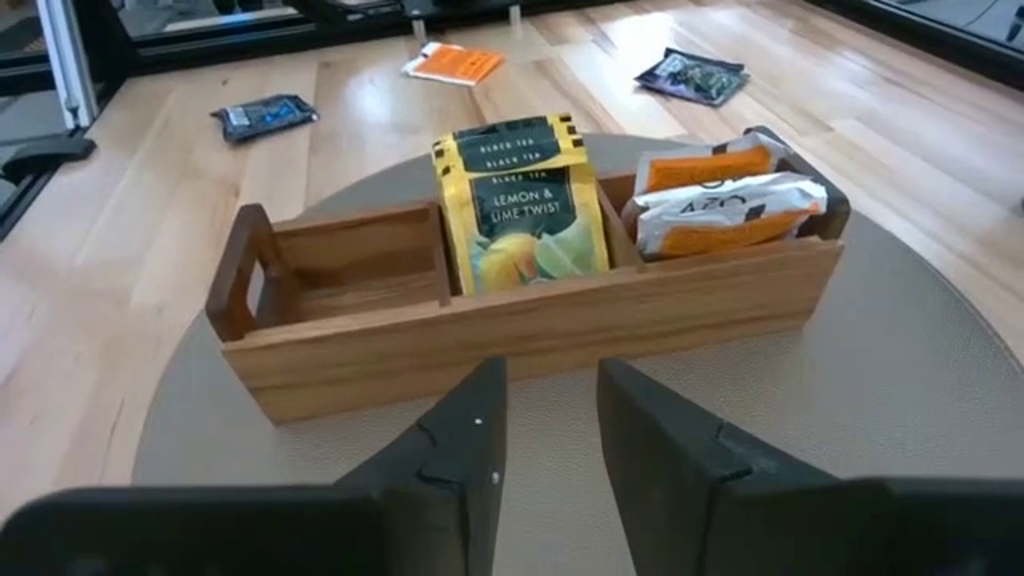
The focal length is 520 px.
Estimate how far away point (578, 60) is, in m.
0.484
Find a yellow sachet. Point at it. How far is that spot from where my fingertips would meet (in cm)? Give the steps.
Where the fingertips would meet: pixel (557, 379), depth: about 10.9 cm
Yellow sachet: pixel (520, 215), depth: about 22.6 cm
Forward = object depth - fingertip depth = 22.6 - 10.9 = 11.7 cm
Right of the fingertips: about -0.5 cm
Down from the fingertips: about -5.1 cm
Straight-line distance = sqrt(forward^2 + right^2 + down^2) = sqrt(11.7^2 + (-0.5)^2 + (-5.1)^2) = 12.8 cm
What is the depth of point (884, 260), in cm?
26.6
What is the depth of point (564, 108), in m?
0.417
